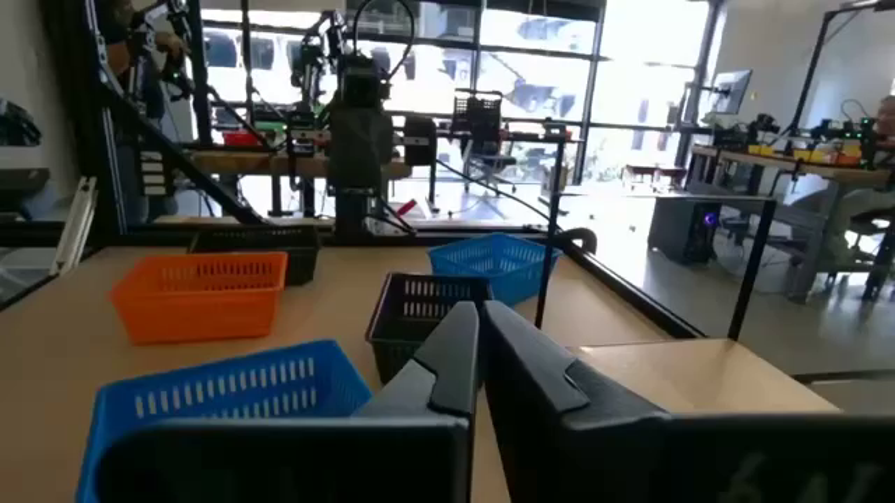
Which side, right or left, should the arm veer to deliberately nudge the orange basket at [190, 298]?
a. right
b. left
b.
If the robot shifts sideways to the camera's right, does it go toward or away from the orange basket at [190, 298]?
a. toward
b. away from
b.
